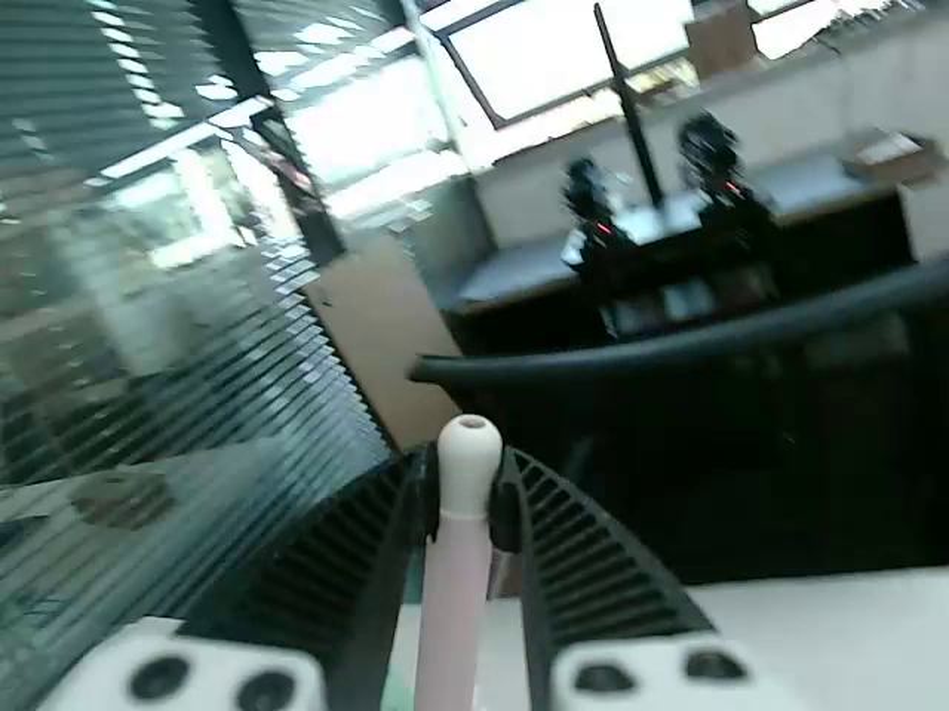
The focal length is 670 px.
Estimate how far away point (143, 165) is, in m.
1.058
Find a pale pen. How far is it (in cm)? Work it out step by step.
Location: (464, 572)
Opposite edges: (424, 560), (489, 566)
Size in the image = sqrt((489 - 424)**2 + (566 - 560)**2) = 65 px
True size ~ 1.3 cm
Depth = focal length * true size / size in the image = 670 * 1.3 / 65 = 13.4 cm
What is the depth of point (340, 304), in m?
1.289
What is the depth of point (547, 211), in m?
2.325
